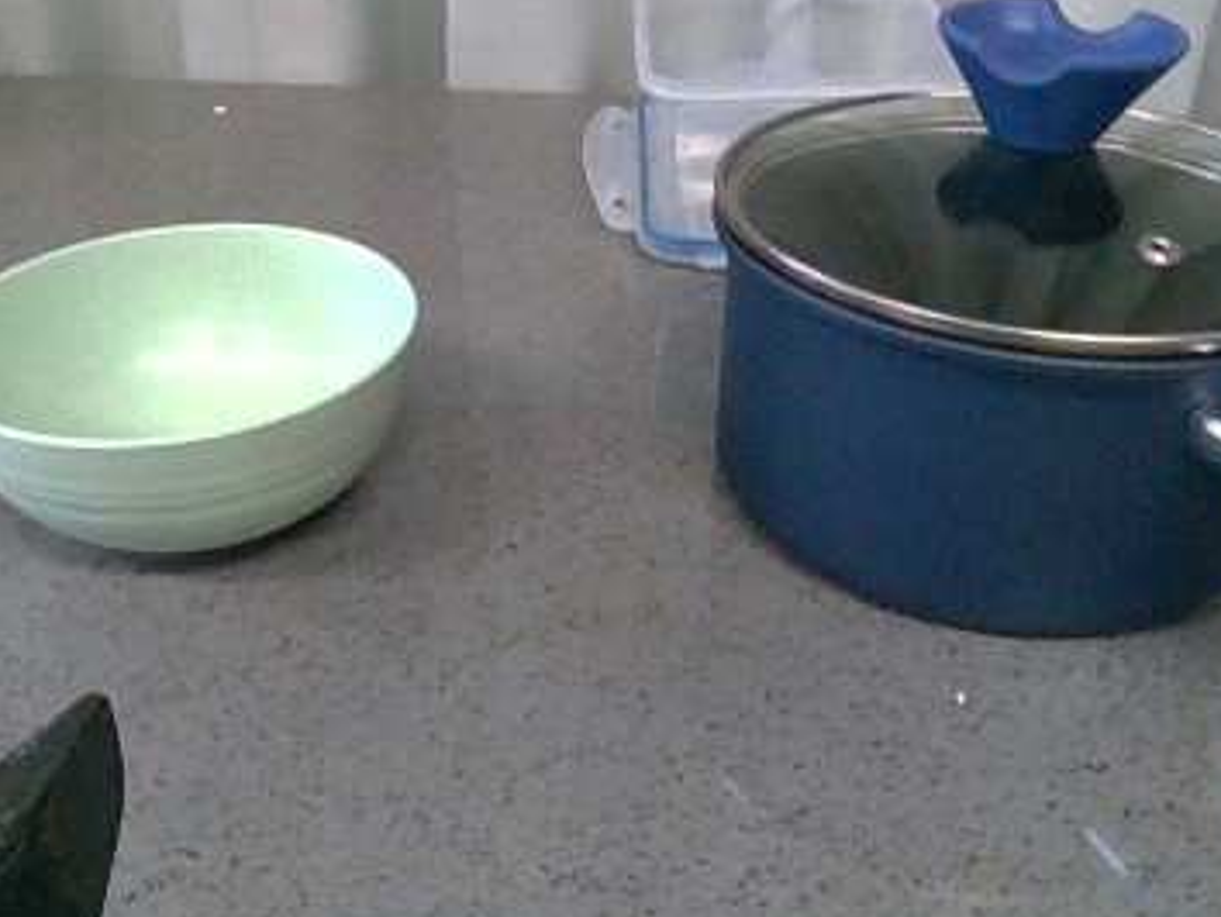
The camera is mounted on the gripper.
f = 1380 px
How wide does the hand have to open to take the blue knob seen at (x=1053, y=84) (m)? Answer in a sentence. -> The real width of the blue knob seen at (x=1053, y=84) is roughly 0.048 metres.
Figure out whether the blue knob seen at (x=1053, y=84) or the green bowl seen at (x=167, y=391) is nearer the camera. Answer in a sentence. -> Looking at the green bowl seen at (x=167, y=391) and the blue knob seen at (x=1053, y=84), what sits nearer the lens is the blue knob.
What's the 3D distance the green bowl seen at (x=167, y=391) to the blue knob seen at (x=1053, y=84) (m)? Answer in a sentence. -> From the green bowl seen at (x=167, y=391) to the blue knob seen at (x=1053, y=84) it is 0.278 metres.
